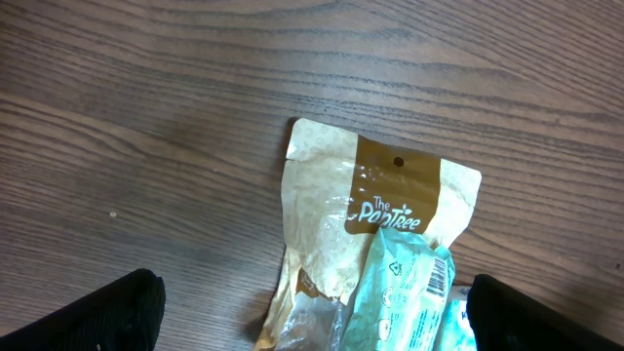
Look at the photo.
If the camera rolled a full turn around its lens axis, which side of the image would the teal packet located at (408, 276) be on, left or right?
right
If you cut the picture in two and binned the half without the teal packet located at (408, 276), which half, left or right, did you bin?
left
